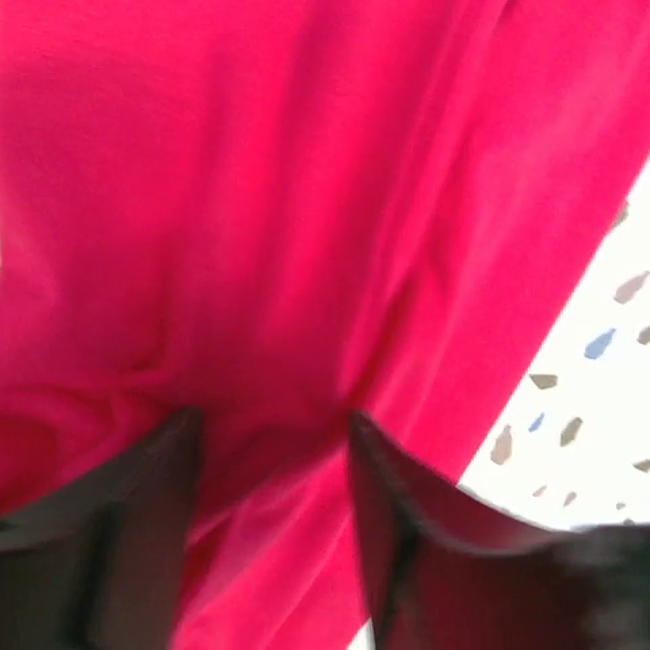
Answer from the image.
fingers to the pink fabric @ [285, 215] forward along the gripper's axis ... 1.3 inches
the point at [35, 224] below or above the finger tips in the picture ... above
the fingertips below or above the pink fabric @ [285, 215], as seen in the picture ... below
